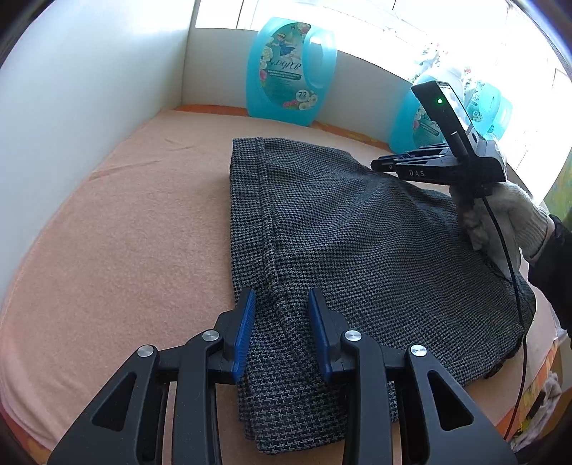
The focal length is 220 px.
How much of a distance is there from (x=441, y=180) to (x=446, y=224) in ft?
0.248

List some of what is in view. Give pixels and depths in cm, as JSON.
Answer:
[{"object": "grey houndstooth pants", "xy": [358, 233], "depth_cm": 17.2}, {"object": "turquoise detergent bottle", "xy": [290, 68], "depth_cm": 30.9}]

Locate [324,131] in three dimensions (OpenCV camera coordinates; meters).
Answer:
(0.085, -0.217, 0.401)

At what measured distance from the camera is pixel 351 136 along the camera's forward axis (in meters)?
0.436

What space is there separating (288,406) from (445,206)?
29.2 centimetres

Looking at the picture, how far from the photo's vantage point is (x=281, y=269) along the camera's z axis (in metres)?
0.133

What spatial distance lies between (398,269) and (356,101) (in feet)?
1.411

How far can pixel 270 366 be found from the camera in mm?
99

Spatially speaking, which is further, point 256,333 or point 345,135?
point 345,135

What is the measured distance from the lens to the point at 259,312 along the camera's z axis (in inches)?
4.71

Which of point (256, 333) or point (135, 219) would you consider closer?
point (256, 333)

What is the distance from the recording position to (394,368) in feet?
0.202

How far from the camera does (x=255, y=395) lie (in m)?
0.086

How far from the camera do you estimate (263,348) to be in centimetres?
10.5

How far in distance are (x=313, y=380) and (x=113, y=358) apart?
0.115 m

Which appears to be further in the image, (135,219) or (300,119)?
(300,119)

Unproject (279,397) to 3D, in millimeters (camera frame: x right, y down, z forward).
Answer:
(-1, 77, 87)

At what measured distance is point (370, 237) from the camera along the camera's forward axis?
17.4 cm
